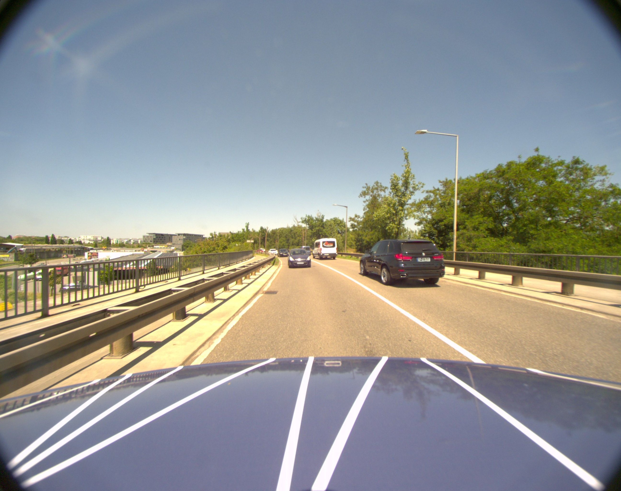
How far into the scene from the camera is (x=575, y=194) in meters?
15.9

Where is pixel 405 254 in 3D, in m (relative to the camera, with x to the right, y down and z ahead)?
(3.03, 0.23, 7.06)

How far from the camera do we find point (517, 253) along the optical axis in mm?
13105

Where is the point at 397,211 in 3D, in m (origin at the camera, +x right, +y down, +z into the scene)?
(8.75, -3.73, 22.28)

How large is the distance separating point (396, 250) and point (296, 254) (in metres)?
12.2

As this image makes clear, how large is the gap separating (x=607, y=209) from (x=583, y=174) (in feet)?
9.41

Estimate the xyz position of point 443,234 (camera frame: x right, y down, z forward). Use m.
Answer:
(12.15, -1.20, 20.11)

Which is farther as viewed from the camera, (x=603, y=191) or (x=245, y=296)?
(x=603, y=191)

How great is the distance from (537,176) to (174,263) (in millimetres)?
21442

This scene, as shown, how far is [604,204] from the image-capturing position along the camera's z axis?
12934 millimetres

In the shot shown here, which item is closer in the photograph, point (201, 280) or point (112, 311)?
point (112, 311)

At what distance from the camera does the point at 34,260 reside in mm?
66724

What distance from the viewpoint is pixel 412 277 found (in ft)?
21.1

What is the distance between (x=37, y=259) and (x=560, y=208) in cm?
11391

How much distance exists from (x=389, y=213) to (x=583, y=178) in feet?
41.0

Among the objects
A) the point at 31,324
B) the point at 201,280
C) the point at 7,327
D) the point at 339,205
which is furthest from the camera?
the point at 339,205

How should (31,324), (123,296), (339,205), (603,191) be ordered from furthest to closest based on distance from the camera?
(339,205) > (603,191) > (123,296) > (31,324)

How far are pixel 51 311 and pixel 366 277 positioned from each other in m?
9.83

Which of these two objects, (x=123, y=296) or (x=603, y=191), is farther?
(x=603, y=191)

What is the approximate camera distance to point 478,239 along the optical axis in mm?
13523

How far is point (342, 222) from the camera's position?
230ft

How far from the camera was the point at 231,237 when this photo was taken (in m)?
79.0

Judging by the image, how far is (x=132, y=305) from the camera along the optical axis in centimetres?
574
